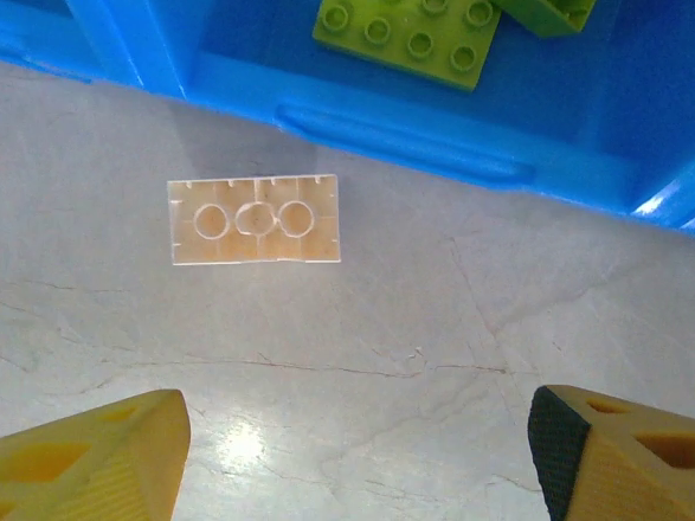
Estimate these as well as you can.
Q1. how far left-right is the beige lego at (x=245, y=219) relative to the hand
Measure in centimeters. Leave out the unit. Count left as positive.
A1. 4.1

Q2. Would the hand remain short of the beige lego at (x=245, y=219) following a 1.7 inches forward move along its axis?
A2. Yep

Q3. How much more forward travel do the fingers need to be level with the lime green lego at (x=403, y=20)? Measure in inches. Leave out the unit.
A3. 4.6

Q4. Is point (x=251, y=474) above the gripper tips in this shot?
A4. Nope

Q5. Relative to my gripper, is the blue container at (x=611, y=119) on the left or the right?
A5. right

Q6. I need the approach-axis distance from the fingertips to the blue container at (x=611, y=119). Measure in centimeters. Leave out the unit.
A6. 10.0

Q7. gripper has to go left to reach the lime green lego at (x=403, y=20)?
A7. Nope

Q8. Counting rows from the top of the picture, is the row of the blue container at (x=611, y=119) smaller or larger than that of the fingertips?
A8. Smaller

